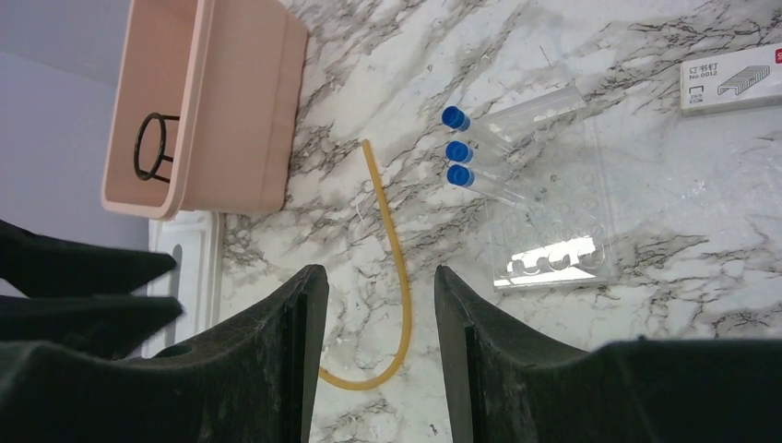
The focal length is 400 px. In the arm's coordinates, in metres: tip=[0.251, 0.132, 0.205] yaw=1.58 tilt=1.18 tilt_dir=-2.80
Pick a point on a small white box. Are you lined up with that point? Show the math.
Small white box: at (731, 80)
Where the gripper would land if it went straight down: (550, 287)
Offset right in the image ~ 0.119 m
Offset up in the image ~ 0.114 m
Image right, in the arm's axes = (cos(yaw), sin(yaw)) = (cos(1.58), sin(1.58)) = (-0.009, 1.000)
Image up, in the arm's axes = (-sin(yaw), cos(yaw)) = (-1.000, -0.009)
Move = offset right * image right + offset up * image up = 0.119 * (-0.009, 1.000) + 0.114 * (-1.000, -0.009) = (-0.115, 0.118) m
Goal = tip + move = (0.251, 0.132) + (-0.115, 0.118) = (0.136, 0.250) m
Length of the move = sqrt((-0.115)**2 + 0.118**2) = 0.165 m
Lined up (within 0.02 m)? 0.165 >= 0.02, so no
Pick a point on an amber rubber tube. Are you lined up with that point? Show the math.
Amber rubber tube: at (370, 383)
Where the gripper would land if it went straight down: (550, 287)
Offset right in the image ~ -0.180 m
Offset up in the image ~ -0.087 m
Image right, in the arm's axes = (cos(yaw), sin(yaw)) = (cos(1.58), sin(1.58)) = (-0.009, 1.000)
Image up, in the arm's axes = (-sin(yaw), cos(yaw)) = (-1.000, -0.009)
Move = offset right * image right + offset up * image up = -0.180 * (-0.009, 1.000) + (-0.087) * (-1.000, -0.009) = (0.089, -0.179) m
Goal = tip + move = (0.251, 0.132) + (0.089, -0.179) = (0.340, -0.047) m
Length of the move = sqrt(0.089**2 + (-0.179)**2) = 0.200 m
Lined up (within 0.02 m)? 0.200 >= 0.02, so no
